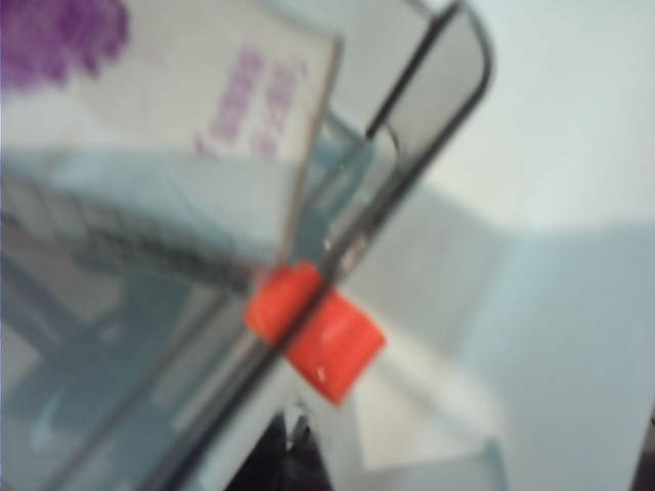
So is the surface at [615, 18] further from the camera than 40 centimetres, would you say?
Nope
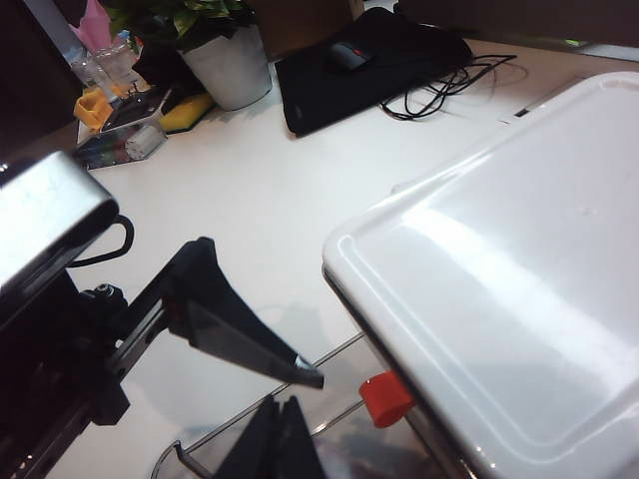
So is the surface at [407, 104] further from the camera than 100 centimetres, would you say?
Nope
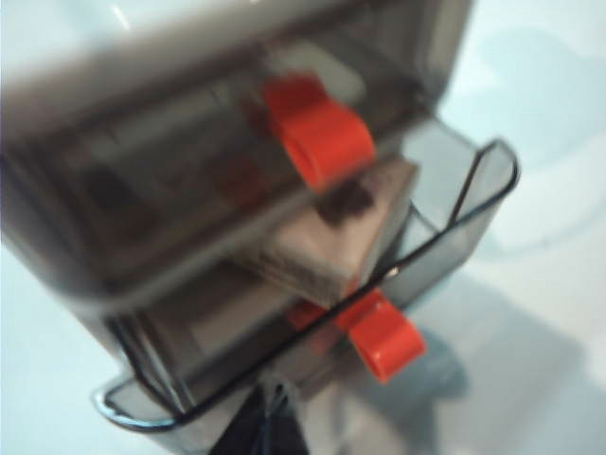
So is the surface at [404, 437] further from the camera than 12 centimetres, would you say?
Yep
